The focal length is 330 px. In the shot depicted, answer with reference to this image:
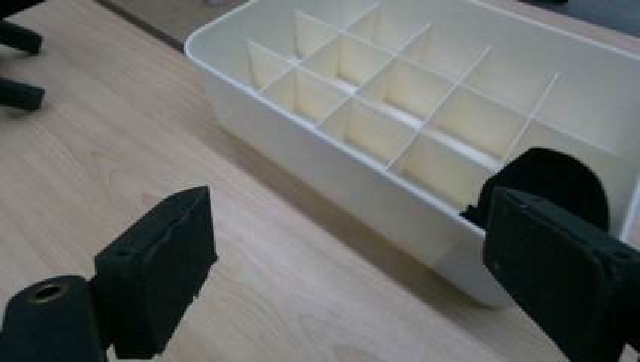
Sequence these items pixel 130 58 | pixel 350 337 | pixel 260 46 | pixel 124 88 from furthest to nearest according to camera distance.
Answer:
pixel 130 58 > pixel 124 88 > pixel 260 46 > pixel 350 337

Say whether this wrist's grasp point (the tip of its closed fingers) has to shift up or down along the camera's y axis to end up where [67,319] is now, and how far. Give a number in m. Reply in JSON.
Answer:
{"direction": "down", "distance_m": 0.016}

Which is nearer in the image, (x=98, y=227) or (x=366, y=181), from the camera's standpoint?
(x=366, y=181)

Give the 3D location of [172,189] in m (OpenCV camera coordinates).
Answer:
(-0.116, 0.007, 0.259)

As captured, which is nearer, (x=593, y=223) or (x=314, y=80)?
(x=593, y=223)

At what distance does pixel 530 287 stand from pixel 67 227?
11.36 inches

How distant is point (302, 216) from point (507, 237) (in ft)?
0.569

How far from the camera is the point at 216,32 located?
26.0 cm

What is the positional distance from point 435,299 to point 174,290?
0.602 feet

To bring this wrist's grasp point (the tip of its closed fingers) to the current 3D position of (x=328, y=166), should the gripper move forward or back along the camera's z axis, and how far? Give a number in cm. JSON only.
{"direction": "forward", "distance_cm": 9.5}

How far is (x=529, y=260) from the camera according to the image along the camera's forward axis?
0.252 feet

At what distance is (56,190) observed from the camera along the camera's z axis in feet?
0.851

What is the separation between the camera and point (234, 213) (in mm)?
247

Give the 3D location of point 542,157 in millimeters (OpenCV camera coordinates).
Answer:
(123, -13, 179)

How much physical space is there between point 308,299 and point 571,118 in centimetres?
26.2

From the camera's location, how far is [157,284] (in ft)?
0.216

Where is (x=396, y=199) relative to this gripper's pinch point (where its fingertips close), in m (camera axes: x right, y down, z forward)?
(0.033, 0.004, 0.069)

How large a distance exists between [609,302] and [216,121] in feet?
0.961

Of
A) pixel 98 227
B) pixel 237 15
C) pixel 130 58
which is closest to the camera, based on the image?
pixel 98 227

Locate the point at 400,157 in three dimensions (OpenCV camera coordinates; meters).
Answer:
(0.054, -0.015, 0.220)

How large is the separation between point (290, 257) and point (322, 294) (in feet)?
0.111

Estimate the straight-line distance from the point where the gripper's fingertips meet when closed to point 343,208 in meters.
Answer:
0.137

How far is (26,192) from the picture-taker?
258 millimetres

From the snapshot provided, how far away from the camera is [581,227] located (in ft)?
0.228

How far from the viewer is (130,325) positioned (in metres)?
0.063

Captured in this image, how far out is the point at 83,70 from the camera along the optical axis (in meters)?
0.346
